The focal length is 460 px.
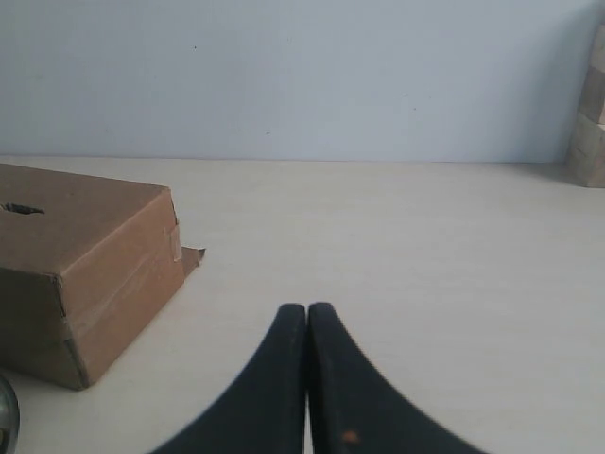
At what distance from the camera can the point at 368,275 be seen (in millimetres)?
449

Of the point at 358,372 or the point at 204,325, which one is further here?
the point at 204,325

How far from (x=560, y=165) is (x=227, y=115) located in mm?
471

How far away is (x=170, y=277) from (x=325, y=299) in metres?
0.141

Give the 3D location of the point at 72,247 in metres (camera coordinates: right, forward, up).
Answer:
(-0.154, 0.315, -0.025)

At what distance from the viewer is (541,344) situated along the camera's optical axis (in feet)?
1.213

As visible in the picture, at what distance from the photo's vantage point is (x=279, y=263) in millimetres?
472

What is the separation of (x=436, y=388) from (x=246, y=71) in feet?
1.506

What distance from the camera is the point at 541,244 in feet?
1.608

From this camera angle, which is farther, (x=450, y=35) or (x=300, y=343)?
(x=450, y=35)

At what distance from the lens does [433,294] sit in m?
0.424

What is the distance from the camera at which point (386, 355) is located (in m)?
0.364

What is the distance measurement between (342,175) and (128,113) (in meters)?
0.319

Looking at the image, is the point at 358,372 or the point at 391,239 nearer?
the point at 358,372

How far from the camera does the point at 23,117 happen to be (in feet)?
2.234

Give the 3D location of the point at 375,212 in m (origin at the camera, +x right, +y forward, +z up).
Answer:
(0.089, 0.553, -0.003)

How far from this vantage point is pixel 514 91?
61.7 cm
